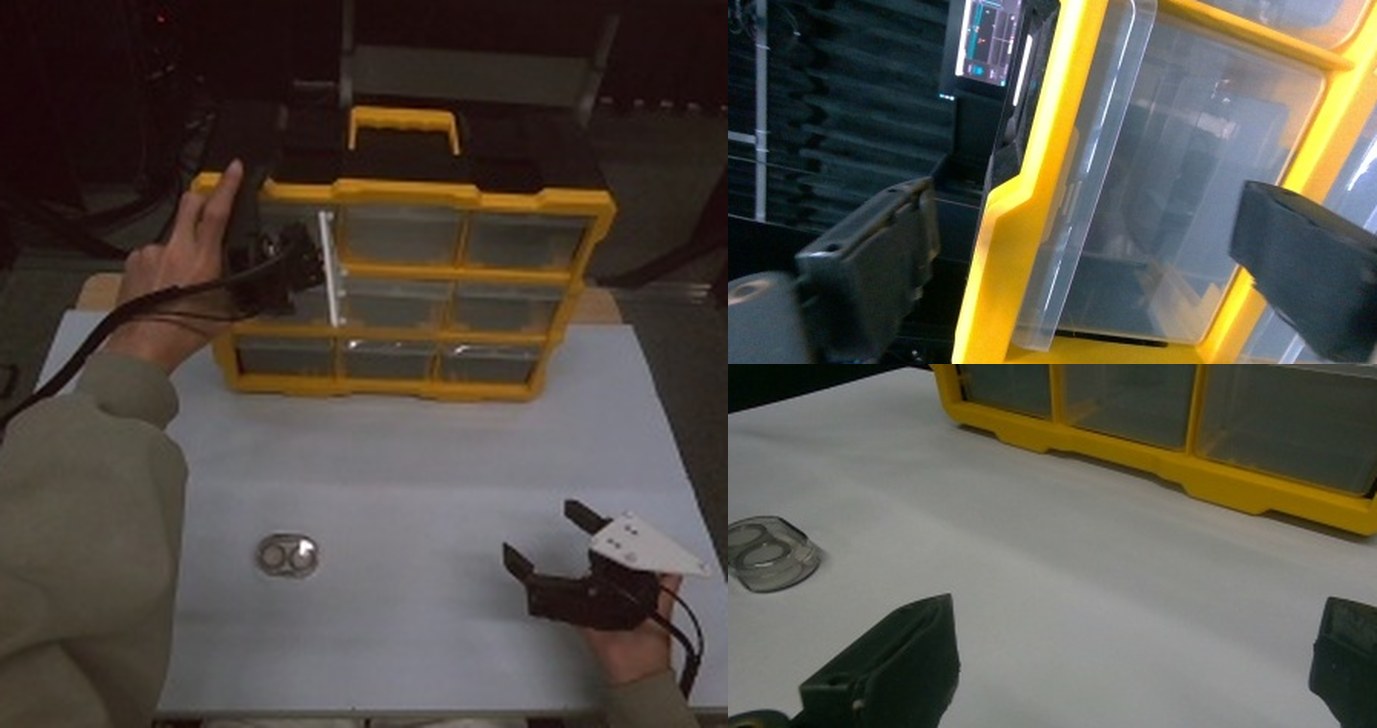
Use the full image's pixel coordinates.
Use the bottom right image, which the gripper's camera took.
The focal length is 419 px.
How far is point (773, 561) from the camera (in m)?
0.23
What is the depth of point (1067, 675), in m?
0.19
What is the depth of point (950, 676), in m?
0.09
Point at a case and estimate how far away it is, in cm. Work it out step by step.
Pixel: (765, 553)
Opposite edges: (737, 579), (790, 526)
Apparent size = √((790 - 737)² + (579 - 526)²) = 75 px
True size ≈ 4.2 cm
Distance from the camera = focal length × true size / apparent size = 419 × 4.2 / 75 = 23.5 cm
